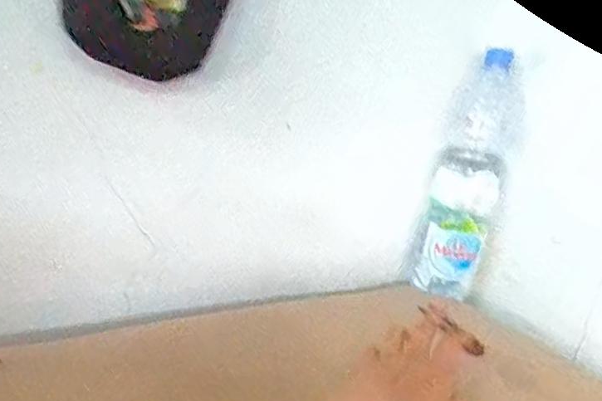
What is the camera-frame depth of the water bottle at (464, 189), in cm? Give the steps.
Edges: (504, 48), (437, 294)
Real span across the view ≈ 32.9 cm
Span in pixels = √((504 − 437)² + (294 − 48)²) = 255 px
Focal length ≈ 570 px
Distance = focal length × real span / span in pixels = 570 × 32.9 / 255 = 73.5 cm
